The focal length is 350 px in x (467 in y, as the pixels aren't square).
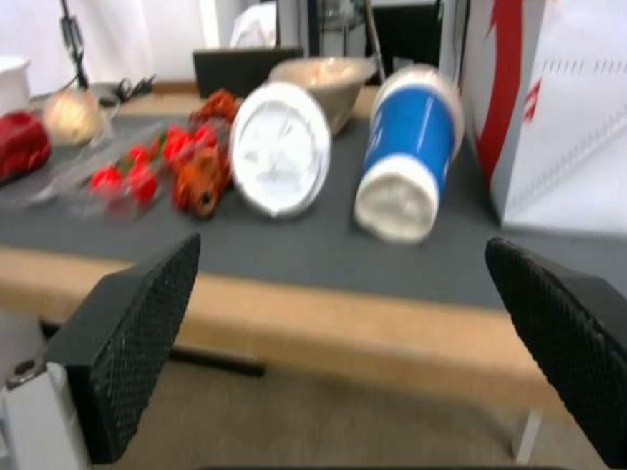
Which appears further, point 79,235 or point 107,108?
point 107,108

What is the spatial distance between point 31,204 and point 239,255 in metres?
0.260

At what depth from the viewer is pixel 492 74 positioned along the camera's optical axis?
11.96 inches

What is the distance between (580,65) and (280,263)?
228 millimetres

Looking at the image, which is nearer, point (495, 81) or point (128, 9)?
point (495, 81)

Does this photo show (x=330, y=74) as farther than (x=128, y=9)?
No

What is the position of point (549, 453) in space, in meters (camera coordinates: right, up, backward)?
(0.661, -0.460, -0.975)

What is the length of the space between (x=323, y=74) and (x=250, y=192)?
0.342 meters

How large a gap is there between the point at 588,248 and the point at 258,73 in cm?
64.5

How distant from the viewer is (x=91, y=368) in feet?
0.223

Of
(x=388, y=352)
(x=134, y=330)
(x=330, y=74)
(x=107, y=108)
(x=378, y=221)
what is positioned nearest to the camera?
(x=134, y=330)

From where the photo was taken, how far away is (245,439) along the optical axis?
1081mm

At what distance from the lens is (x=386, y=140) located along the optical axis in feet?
0.927

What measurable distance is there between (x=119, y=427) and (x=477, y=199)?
12.61 inches

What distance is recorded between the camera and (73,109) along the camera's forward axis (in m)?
0.543

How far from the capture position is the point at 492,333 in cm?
19.8

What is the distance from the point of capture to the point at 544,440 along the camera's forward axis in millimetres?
1001

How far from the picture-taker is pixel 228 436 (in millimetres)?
1096

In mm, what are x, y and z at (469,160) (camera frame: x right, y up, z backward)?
(180, 64, -398)

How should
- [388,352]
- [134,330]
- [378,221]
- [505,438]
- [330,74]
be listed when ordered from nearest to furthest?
[134,330]
[388,352]
[378,221]
[330,74]
[505,438]

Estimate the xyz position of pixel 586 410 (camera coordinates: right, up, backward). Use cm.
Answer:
(6.2, -3.0, -7.9)

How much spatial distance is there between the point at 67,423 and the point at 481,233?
28.3 cm

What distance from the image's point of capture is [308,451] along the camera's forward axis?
3.437 feet
